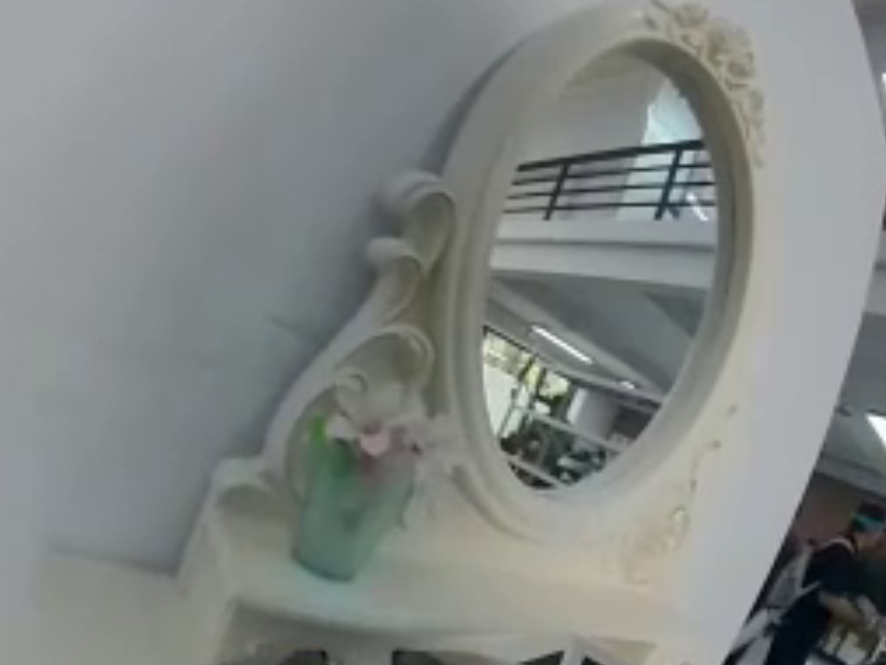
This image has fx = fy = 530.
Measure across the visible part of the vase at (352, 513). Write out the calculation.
Actual span: about 7.4 cm
Opposite edges: (303, 502), (395, 523)
Apparent span = sqrt((395 - 303)^2 + (523 - 502)^2) = 94 px
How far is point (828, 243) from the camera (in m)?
0.823
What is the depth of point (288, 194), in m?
0.438
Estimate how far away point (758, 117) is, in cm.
58.2
